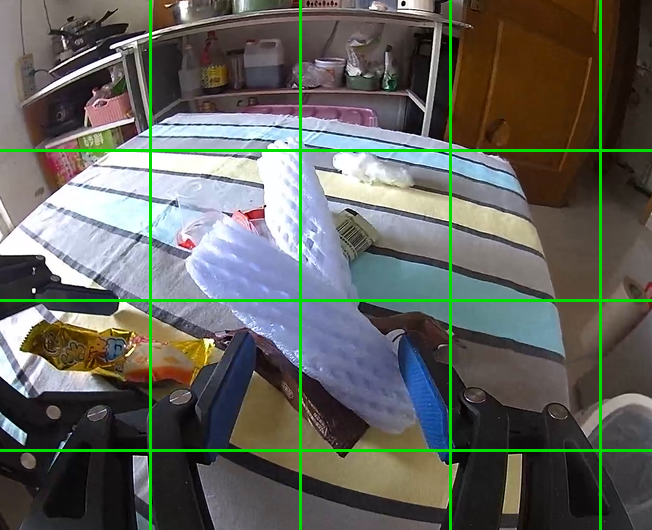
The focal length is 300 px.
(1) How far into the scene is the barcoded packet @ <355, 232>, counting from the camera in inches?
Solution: 8.0 in.
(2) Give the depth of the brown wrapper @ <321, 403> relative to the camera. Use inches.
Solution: 4.5 in.
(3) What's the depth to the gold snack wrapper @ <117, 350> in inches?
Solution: 5.2 in.
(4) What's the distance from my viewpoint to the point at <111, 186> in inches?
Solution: 11.4 in.
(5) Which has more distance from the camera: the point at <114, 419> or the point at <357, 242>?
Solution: The point at <357, 242>.
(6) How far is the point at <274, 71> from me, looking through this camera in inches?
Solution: 39.9 in.
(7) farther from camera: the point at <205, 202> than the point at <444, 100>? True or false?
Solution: False.
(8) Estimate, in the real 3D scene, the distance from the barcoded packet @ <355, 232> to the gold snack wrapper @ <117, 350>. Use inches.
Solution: 6.6 in.
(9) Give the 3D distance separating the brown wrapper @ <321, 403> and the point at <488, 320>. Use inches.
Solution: 4.6 in.
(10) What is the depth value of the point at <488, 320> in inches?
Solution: 6.5 in.
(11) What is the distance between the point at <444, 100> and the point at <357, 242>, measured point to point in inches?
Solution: 42.1 in.
